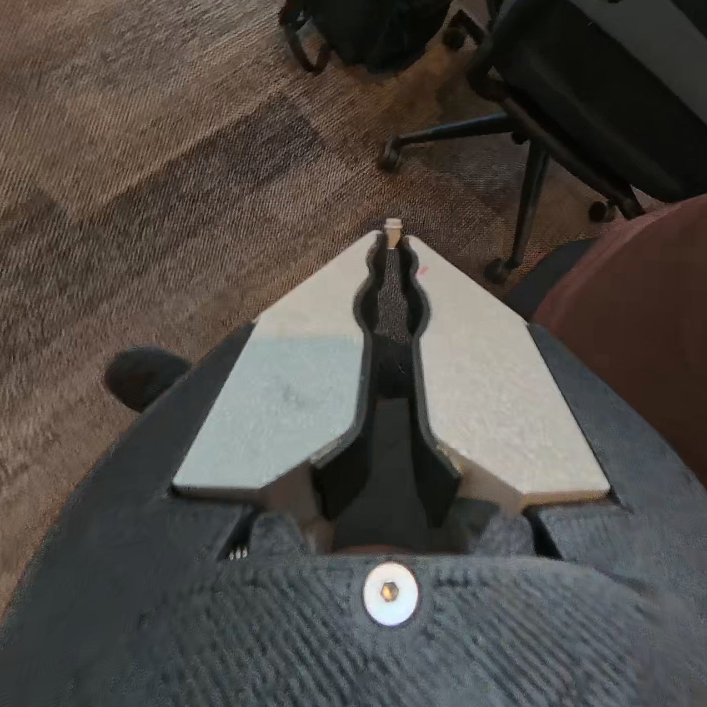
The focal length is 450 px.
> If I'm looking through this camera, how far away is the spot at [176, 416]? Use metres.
0.08 metres
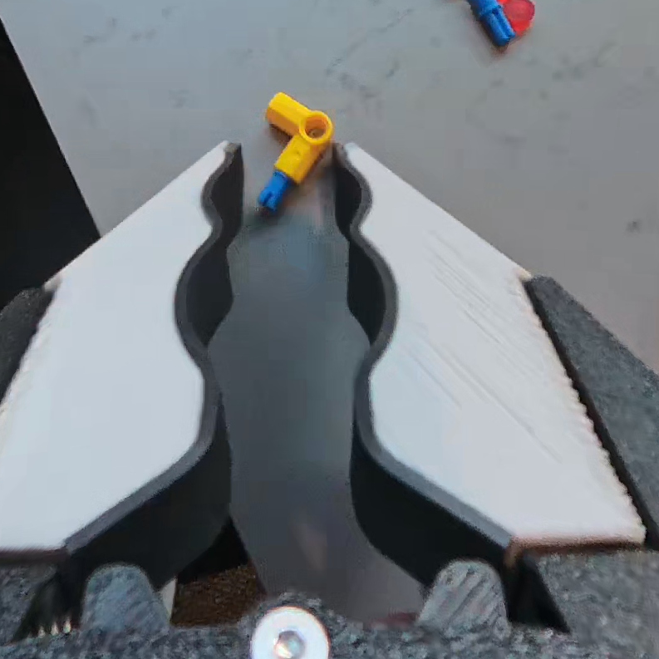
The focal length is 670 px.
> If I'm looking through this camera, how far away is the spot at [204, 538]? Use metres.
0.08 metres
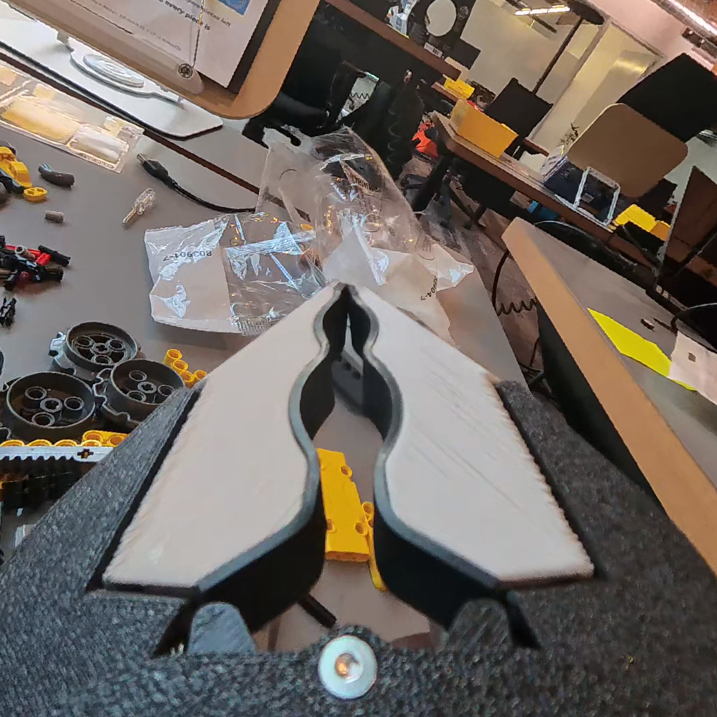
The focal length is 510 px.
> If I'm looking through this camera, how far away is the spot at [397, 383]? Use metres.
0.10 metres
